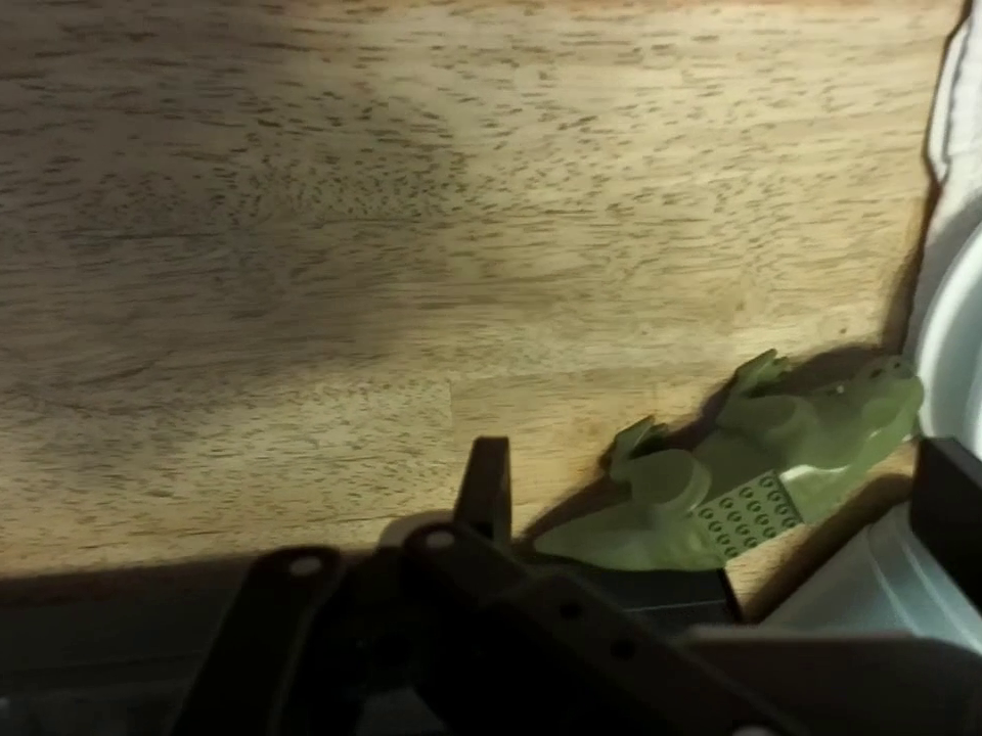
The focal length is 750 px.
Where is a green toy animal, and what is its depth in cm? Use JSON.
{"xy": [766, 476], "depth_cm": 27.0}
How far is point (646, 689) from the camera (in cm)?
7.7
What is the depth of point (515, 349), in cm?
28.4
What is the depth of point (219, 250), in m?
0.245
